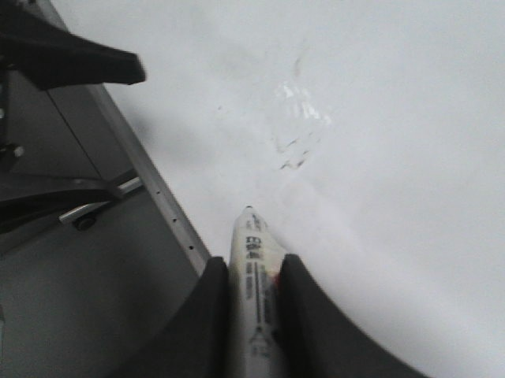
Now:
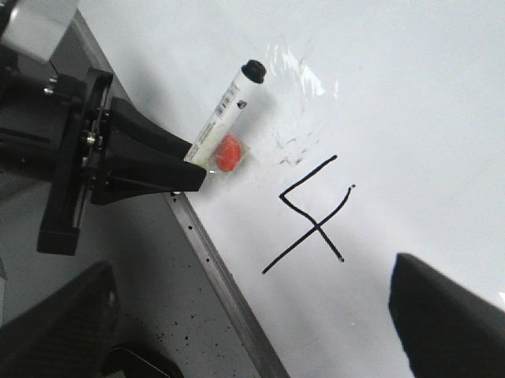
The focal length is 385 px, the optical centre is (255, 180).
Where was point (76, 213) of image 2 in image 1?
moved
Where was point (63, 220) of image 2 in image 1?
moved
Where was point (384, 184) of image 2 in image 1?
[393, 176]
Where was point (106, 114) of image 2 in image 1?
moved
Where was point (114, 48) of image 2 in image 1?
hidden
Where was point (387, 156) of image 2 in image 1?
[393, 146]
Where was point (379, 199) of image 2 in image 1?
[390, 193]
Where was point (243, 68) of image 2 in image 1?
moved
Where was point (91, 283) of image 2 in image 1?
on the gripper
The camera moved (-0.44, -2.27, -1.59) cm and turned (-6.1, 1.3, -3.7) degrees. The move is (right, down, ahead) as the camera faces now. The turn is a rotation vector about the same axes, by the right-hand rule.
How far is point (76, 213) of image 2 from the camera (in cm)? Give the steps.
In image 1: it moved, so can't triangulate
Depth ≈ 22.8 cm
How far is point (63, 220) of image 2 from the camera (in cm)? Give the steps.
In image 1: it moved, so can't triangulate
Depth ≈ 20.5 cm
